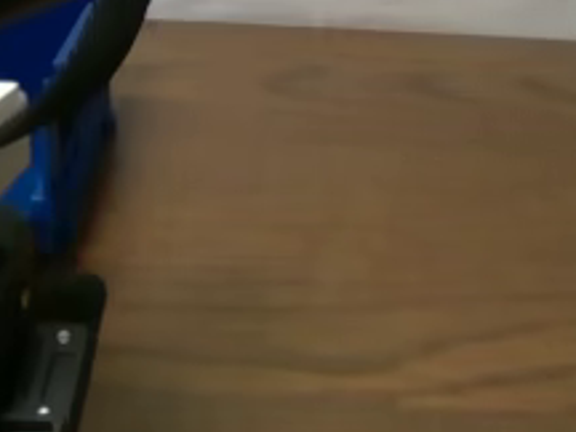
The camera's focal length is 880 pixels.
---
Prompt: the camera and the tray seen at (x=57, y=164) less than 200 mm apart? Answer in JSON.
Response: {"answer": false}

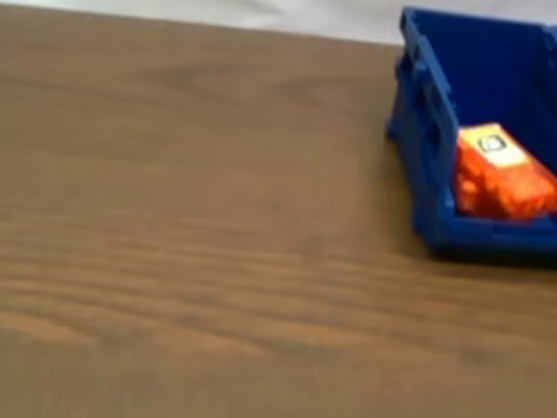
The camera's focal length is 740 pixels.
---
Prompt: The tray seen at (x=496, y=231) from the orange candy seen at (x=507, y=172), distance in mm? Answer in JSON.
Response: {"answer_mm": 36}

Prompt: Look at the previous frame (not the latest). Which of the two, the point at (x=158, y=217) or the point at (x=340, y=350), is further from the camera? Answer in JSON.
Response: {"answer": "point at (x=158, y=217)"}

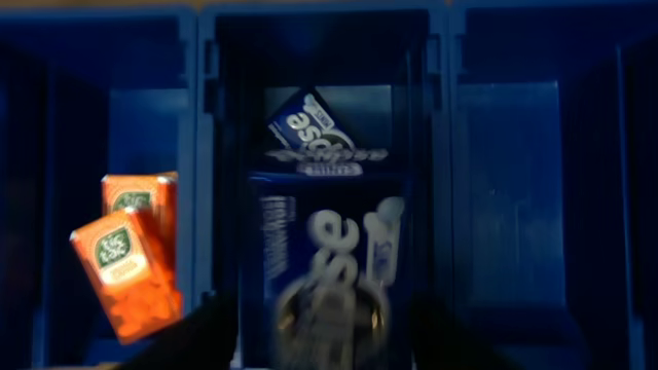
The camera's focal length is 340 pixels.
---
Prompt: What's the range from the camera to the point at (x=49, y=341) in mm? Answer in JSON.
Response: {"answer_mm": 168}

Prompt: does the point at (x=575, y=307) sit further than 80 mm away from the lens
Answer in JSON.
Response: {"answer": true}

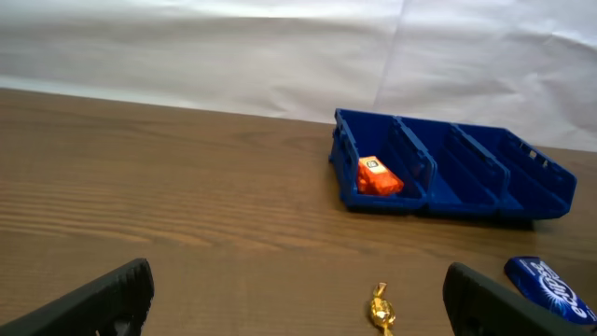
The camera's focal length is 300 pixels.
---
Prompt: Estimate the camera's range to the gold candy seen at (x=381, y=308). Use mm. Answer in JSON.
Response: {"answer_mm": 268}

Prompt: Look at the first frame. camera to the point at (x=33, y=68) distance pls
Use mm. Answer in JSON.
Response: {"answer_mm": 482}

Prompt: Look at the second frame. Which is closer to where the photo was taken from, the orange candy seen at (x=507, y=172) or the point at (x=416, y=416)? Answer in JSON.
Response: {"answer": "point at (x=416, y=416)"}

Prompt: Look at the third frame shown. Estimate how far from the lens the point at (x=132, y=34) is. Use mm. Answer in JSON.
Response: {"answer_mm": 145}

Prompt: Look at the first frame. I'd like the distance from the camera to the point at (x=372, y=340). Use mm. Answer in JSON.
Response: {"answer_mm": 359}

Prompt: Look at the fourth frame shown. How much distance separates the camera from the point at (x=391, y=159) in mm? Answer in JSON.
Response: {"answer_mm": 464}

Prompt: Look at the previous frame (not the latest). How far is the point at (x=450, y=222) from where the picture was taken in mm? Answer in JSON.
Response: {"answer_mm": 128}

